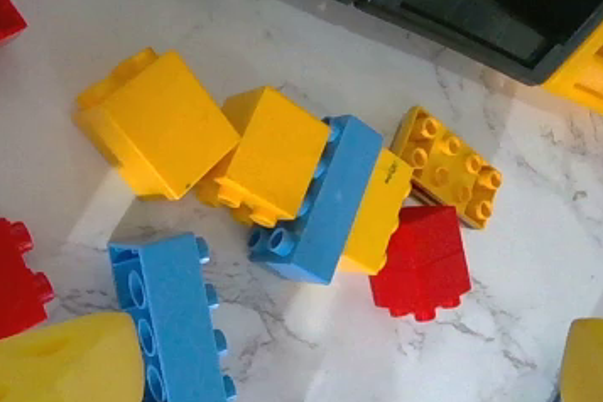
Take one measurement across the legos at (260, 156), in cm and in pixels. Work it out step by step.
Real span ≈ 4.8 cm
Endpoints: (236, 217), (285, 97)
Span in the image = √((285 - 236)² + (217 - 97)²) = 130 px
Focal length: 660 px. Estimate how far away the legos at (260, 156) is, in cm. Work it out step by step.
Depth = focal length × real span / span in the image = 660 × 4.8 / 130 = 24.4 cm
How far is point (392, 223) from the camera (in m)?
0.266
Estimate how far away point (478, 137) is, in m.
0.349
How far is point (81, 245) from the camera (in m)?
0.222
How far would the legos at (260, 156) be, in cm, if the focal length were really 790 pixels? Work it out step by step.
Depth = focal length × real span / span in the image = 790 × 4.8 / 130 = 29.2 cm
